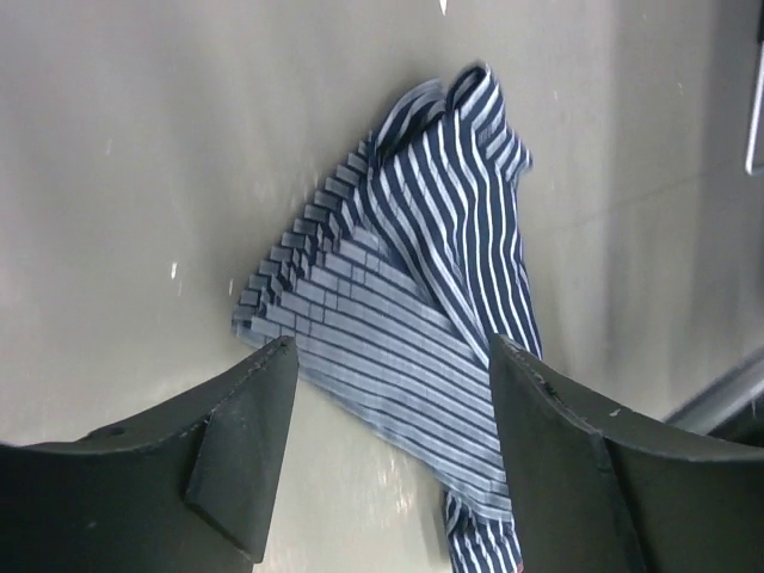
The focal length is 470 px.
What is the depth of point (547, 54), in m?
0.23
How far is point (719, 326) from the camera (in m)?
0.38
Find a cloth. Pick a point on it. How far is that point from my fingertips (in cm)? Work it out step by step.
Where the fingertips would meet: pixel (391, 347), depth ~ 14.9 cm
Cloth: pixel (396, 273), depth ~ 18.8 cm
Forward = object depth - fingertip depth = 18.8 - 14.9 = 3.9 cm
Right of the fingertips ~ 0.3 cm
Down from the fingertips ~ -2.5 cm
Total distance = sqrt(forward**2 + right**2 + down**2) = sqrt(3.9**2 + 0.3**2 + (-2.5)**2) = 4.6 cm
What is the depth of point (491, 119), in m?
0.19
